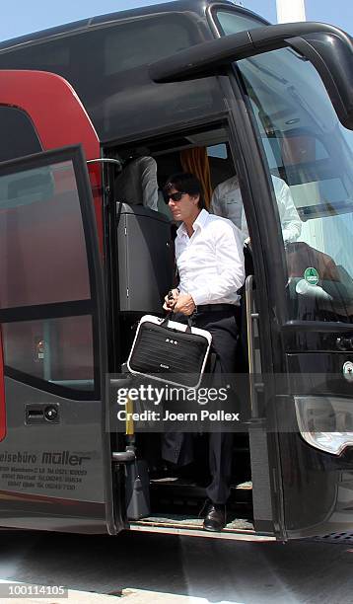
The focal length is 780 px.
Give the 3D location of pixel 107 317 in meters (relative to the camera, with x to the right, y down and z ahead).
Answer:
(-0.38, 0.08, 4.25)

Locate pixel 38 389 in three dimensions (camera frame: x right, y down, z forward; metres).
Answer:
(-0.79, 0.50, 4.44)

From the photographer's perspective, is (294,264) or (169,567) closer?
(294,264)

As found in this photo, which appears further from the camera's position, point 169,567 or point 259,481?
point 169,567

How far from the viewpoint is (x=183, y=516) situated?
4.41 meters

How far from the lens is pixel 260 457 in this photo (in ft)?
12.9

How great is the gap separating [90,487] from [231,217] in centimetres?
181

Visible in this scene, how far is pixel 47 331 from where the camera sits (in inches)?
174

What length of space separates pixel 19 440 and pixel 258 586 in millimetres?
1609

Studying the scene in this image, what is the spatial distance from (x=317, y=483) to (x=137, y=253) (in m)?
1.61

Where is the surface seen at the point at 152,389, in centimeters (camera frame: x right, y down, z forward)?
(-13, 49, 432)

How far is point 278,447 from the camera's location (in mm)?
3834

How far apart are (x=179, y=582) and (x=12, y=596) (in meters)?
0.96

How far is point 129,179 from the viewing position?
463 centimetres

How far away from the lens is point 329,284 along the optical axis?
13.3 ft

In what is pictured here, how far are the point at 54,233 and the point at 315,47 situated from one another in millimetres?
1747

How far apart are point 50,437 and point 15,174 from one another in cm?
155

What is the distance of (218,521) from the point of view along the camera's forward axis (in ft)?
13.6

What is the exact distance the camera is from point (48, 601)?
4320 mm

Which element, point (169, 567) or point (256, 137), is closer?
point (256, 137)

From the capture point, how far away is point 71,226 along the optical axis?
436 cm
